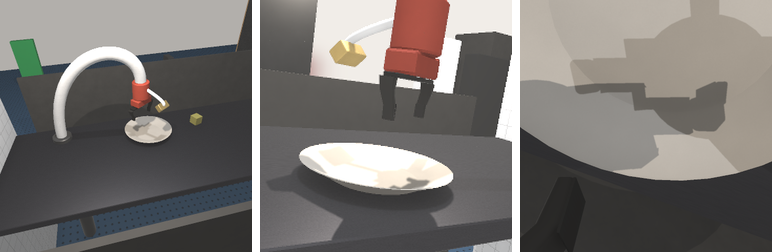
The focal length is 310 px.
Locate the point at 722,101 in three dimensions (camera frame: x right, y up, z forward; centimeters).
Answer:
(5.0, 1.6, 19.9)

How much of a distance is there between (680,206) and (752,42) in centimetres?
17.7

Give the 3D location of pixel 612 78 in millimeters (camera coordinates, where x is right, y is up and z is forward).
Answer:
(-21, 29, 196)

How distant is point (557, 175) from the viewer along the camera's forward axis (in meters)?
0.67

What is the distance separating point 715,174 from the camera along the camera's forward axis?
8.61 inches

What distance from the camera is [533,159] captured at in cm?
66.8

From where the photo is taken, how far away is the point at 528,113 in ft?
0.65

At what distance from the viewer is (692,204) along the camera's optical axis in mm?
290

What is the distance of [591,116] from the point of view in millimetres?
210

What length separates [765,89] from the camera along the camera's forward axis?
18.6 cm

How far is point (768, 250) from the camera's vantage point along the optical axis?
82.1cm

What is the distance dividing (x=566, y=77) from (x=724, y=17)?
100mm

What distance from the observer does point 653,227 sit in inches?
27.47

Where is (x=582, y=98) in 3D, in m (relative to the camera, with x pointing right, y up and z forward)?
(-0.040, 0.018, 0.204)
